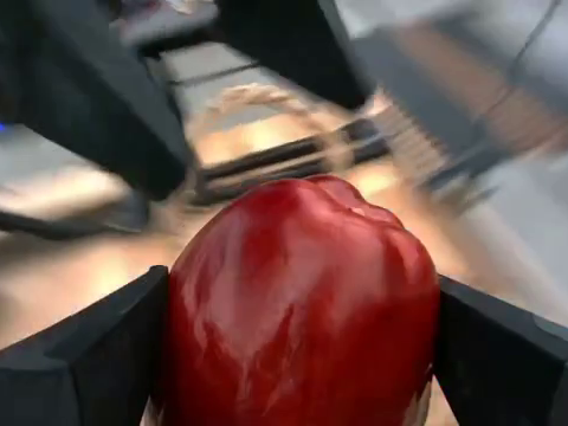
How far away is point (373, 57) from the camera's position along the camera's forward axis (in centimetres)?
220.7

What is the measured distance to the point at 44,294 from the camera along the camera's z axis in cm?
51.7

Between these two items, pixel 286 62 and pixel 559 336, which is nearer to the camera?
pixel 559 336

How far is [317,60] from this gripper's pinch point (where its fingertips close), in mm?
89

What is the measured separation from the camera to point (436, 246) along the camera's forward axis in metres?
0.476

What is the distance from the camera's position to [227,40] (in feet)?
0.542

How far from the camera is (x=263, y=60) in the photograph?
0.530 feet

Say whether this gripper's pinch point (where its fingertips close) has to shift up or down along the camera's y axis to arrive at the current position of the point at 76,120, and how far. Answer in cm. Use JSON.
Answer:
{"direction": "up", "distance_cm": 3.7}

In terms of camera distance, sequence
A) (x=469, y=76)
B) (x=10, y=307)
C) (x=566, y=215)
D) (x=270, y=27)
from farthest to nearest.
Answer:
(x=469, y=76)
(x=566, y=215)
(x=10, y=307)
(x=270, y=27)

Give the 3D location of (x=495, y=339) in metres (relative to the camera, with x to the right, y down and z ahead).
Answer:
(0.040, 0.024, 0.075)

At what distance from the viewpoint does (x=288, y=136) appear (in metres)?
0.642

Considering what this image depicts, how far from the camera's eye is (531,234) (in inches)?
54.07

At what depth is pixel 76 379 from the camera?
0.058 m

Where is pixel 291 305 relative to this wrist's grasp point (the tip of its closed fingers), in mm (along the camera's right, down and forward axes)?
(-1, -1, -35)

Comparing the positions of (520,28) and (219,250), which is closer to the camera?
(219,250)

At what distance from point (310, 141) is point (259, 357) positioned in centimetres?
55.7

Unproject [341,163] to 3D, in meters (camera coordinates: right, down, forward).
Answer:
(0.084, -0.073, 0.578)

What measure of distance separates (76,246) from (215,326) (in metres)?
0.576

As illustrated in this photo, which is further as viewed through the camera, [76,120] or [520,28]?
[520,28]

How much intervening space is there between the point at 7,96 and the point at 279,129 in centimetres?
60.0

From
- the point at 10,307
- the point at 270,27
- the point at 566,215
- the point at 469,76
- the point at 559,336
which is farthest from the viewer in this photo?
the point at 469,76

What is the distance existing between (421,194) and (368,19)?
235.9cm

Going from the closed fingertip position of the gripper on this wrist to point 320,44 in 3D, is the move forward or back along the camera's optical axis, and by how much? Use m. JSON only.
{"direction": "forward", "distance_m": 0.039}

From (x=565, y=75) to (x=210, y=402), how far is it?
2436 mm

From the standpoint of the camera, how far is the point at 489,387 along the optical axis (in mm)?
77

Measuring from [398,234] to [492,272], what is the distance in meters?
0.413

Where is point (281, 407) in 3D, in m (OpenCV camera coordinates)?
(-0.001, 0.037, 0.072)
